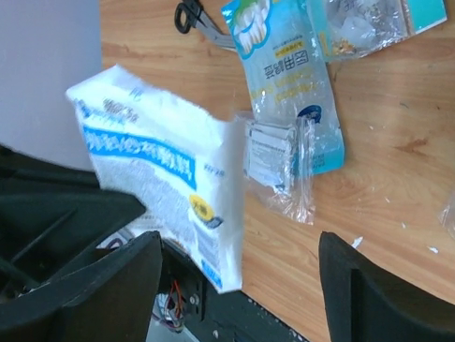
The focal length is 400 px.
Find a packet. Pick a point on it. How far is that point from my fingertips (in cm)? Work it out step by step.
Where the fingertips would meet: pixel (238, 242), depth: about 14.9 cm
Packet: pixel (160, 158), depth: about 17.1 cm
Forward = object depth - fingertip depth = 17.1 - 14.9 = 2.2 cm
Right of the fingertips: about -3.4 cm
Down from the fingertips: about -3.2 cm
Straight-line distance = sqrt(forward^2 + right^2 + down^2) = sqrt(2.2^2 + (-3.4)^2 + (-3.2)^2) = 5.2 cm
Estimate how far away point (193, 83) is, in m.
0.475
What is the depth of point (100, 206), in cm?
21.2
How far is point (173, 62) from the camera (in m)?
0.504
